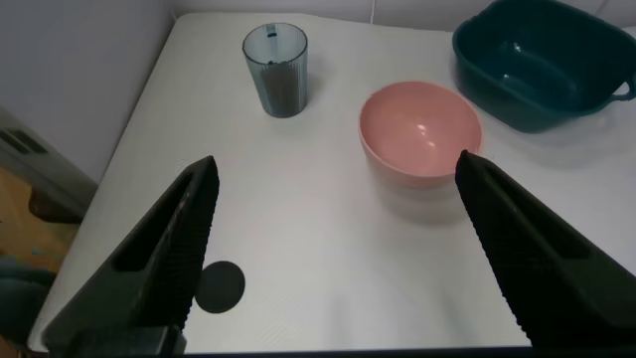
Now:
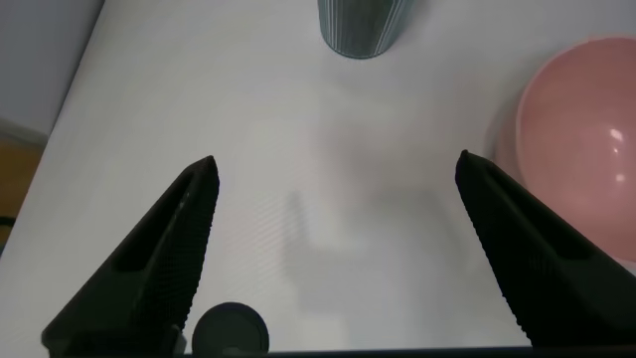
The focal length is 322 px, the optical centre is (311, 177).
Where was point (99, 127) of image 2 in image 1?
[131, 174]
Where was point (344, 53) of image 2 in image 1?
[277, 115]
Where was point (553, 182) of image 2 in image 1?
[406, 162]
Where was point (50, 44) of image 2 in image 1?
[105, 130]
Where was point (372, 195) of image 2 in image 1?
[301, 186]
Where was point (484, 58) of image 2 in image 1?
[358, 107]
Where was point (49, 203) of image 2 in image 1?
[98, 220]
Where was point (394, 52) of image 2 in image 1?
[306, 111]
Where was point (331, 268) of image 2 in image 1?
[280, 230]
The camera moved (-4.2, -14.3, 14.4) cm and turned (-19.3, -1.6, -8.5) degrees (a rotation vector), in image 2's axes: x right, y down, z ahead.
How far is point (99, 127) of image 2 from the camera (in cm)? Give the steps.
Same point in image 1: (131, 174)
Lens distortion: small
Corrected for the turn = (131, 174) rotated by (19.3, 1.6, 8.5) degrees = (140, 34)
Shift in y = 34 - 127 = -93 px
Pixels from centre = 34 - 177 = -143 px
Depth = (focal length * move down - pixels from centre * move ahead) / shift = (322 * (-14.3) - (-143) * 14.4) / (-93) = (-4604.6 - (-2059.2)) / (-93) = -2545.4 / (-93) = 27.4 cm
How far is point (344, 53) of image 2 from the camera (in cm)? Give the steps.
Same point in image 1: (277, 115)
Lens distortion: small
Corrected for the turn = (277, 115) rotated by (19.3, 1.6, 8.5) degrees = (302, -14)
Shift in y = -14 - 53 = -67 px
Pixels from centre = -14 - 177 = -191 px
Depth = (focal length * move down - pixels from centre * move ahead) / shift = (322 * (-14.3) - (-191) * 14.4) / (-67) = (-4604.6 - (-2750.4)) / (-67) = -1854.2 / (-67) = 27.7 cm
